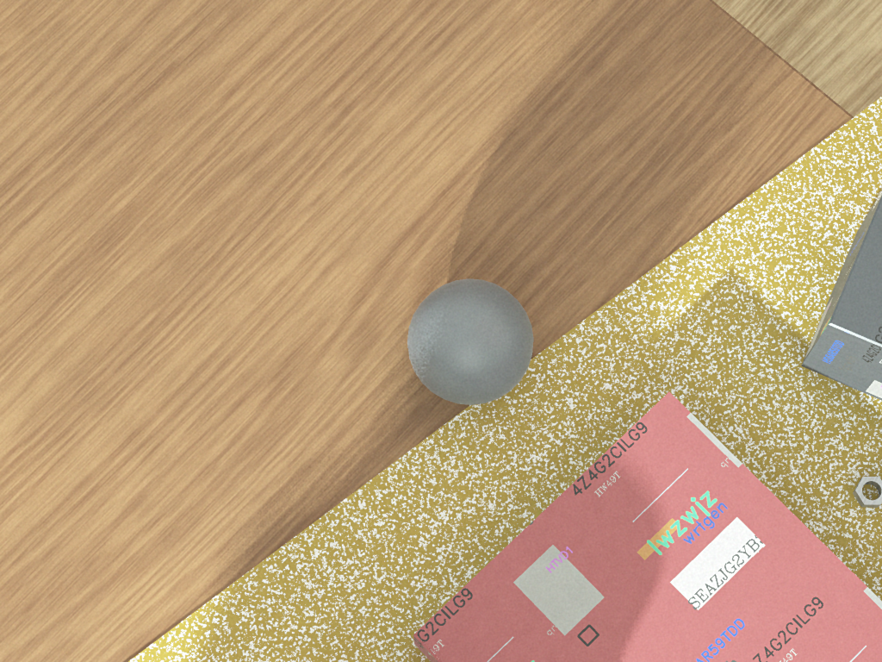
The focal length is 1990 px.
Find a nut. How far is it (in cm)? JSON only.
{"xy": [860, 496], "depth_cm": 89.7}
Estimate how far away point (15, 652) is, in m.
0.887
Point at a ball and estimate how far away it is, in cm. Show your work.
Location: (470, 341)
Opposite edges: (426, 386), (515, 297)
Span in pixels = sqrt((515 - 426)^2 + (386 - 297)^2) = 126 px
Real span ≈ 5.5 cm
Depth = focal length * real span / span in pixels = 1990 * 5.5 / 126 = 86.9 cm
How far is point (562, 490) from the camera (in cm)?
90.5
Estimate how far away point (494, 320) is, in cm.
87.1
